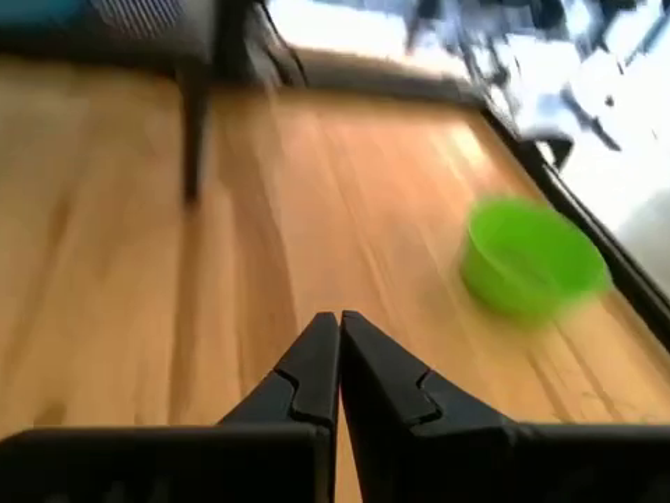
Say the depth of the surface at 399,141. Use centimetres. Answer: 56.0
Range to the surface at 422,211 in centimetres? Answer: 46.7
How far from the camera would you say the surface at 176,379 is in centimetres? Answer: 27.9
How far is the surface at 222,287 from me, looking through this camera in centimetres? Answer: 33.8
